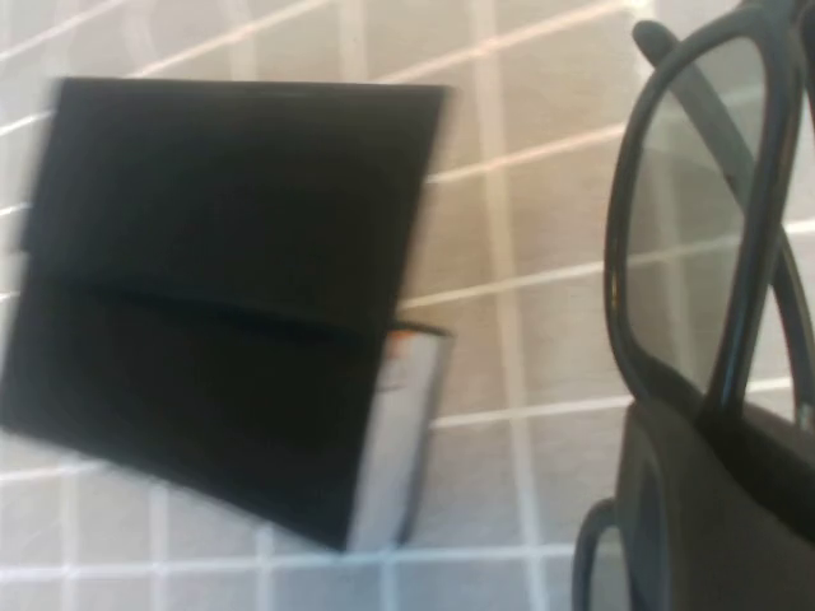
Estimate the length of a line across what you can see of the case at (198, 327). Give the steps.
True size ≈ 13.1 cm
Edge pixels: (165, 479), (252, 83)
Size in the image = √((252 - 165)² + (479 - 83)²) = 405 px
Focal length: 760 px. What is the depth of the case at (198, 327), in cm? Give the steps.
Depth = focal length × true size / size in the image = 760 × 13.1 / 405 = 24.6 cm
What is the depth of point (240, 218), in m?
0.242
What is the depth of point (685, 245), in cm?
21.2
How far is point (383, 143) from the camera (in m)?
0.221
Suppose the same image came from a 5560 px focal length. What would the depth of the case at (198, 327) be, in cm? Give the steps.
Depth = focal length × true size / size in the image = 5560 × 13.1 / 405 = 179.8 cm
